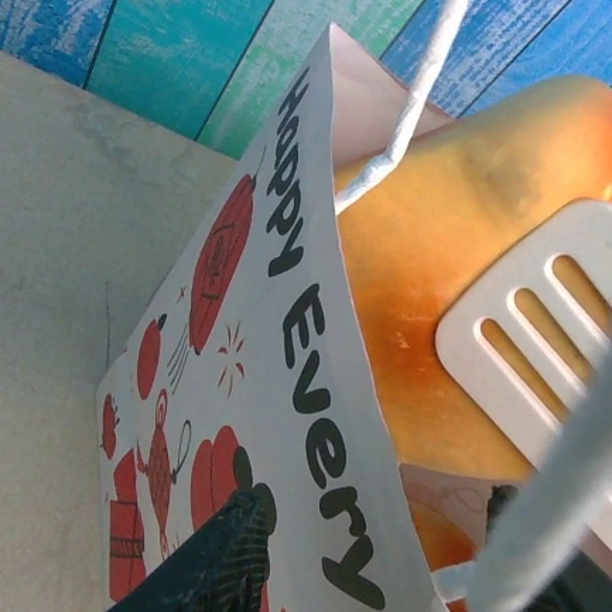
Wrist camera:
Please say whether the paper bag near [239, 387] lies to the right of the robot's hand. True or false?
false
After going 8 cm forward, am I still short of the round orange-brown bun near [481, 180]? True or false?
false
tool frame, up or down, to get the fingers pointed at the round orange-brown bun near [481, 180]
up
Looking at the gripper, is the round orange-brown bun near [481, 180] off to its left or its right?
right
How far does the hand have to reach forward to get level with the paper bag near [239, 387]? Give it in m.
~0.052 m
